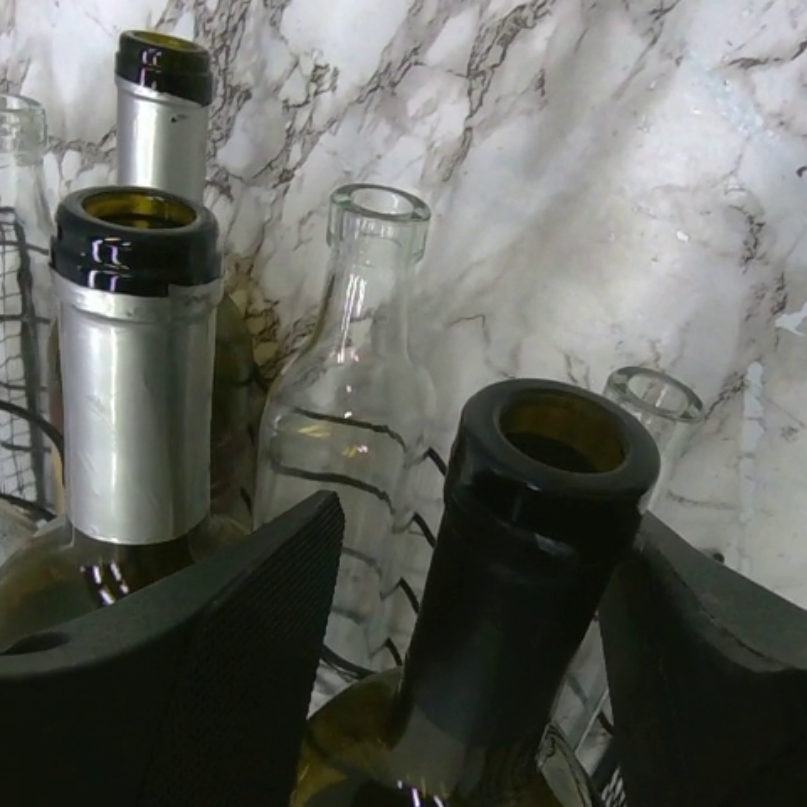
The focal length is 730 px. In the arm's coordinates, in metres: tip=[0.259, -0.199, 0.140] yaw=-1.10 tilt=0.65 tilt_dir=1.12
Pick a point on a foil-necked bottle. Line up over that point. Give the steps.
Foil-necked bottle: at (133, 387)
Spot straight below the gripper: (626, 347)
Gap right in the image ≈ -0.053 m
Gap up in the image ≈ 0.027 m (measured in the arm's xy plane; from this camera angle, the point appears below the landing spot)
Image right, in the arm's axes = (cos(yaw), sin(yaw)) = (cos(-1.10), sin(-1.10)) = (0.454, -0.891)
Image up, in the arm's axes = (-sin(yaw), cos(yaw)) = (0.891, 0.454)
Move = gap right × image right + gap up × image up = -0.053 × (0.454, -0.891) + 0.027 × (0.891, 0.454) = (0.000, 0.059) m
New position = tip + move = (0.259, -0.199) + (0.000, 0.059) = (0.259, -0.140) m
Length of the move = √(0.000² + 0.059²) = 0.059 m
Lined up before moving (within 0.02 m)? 0.059 ≥ 0.02, so no
